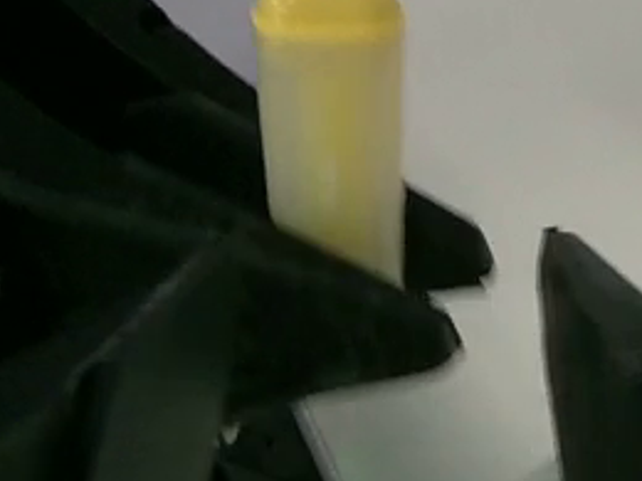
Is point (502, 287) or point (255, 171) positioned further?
point (502, 287)

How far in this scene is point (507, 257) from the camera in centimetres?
48.7

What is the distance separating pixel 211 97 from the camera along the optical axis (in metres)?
0.188

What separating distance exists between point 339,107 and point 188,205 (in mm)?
31

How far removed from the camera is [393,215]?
16.6 centimetres

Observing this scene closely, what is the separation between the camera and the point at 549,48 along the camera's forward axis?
0.520 metres

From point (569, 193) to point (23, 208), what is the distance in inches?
14.07

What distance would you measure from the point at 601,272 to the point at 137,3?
4.43 inches

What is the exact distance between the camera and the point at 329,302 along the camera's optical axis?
0.533ft

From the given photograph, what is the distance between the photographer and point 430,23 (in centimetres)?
60.5

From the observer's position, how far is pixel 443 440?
18.69 inches

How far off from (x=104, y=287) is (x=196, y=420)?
0.132ft

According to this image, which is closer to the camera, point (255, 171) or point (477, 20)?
point (255, 171)

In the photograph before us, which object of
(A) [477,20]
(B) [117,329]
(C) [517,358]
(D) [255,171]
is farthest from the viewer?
(A) [477,20]

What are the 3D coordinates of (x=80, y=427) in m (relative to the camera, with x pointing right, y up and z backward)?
(-0.021, -0.016, -0.090)

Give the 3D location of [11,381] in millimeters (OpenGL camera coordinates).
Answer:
(-29, -13, -96)

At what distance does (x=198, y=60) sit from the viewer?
0.636 ft

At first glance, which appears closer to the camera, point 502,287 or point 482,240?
point 482,240

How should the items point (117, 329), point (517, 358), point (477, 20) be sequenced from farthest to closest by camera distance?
1. point (477, 20)
2. point (517, 358)
3. point (117, 329)

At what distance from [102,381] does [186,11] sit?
561mm

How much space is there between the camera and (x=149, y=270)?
158 millimetres

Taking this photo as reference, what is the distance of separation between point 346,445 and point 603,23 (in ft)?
0.849

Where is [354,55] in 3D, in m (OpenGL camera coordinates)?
(0.005, 0.027, -0.143)
